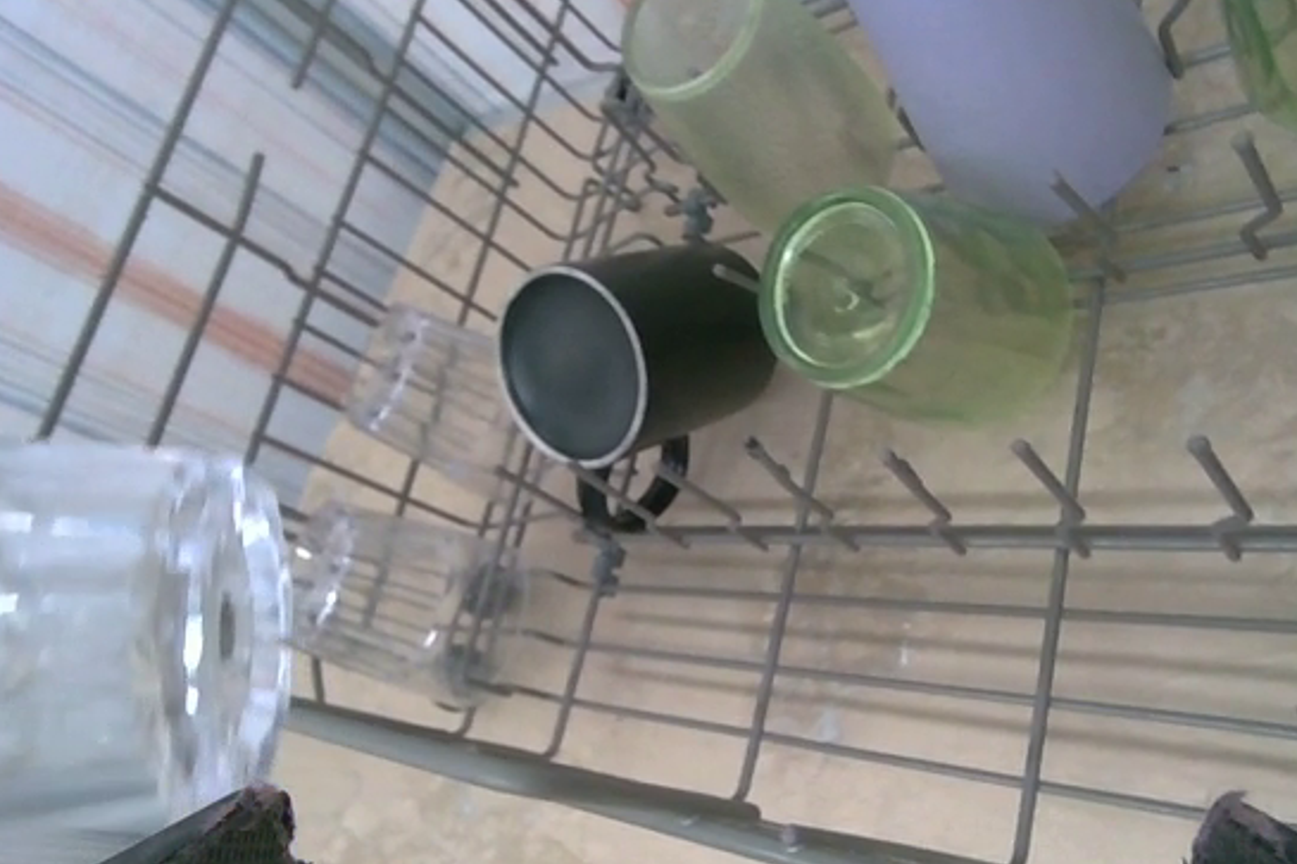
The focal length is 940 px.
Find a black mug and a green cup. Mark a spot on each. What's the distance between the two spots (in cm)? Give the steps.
Black mug: at (627, 351), depth ≈ 34.7 cm
Green cup: at (912, 303), depth ≈ 27.8 cm
Offset across the image ≈ 9.2 cm
Depth offset = 34.7 − 27.8 = 6.9 cm
Total distance = √(offset across the image² + depth offset²) = √(9.2² + 6.9²) = 11.5 cm
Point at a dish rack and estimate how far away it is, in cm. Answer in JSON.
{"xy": [826, 665], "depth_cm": 38.7}
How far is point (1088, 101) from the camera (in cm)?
26.3
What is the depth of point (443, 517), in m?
0.575
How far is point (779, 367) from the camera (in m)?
0.465
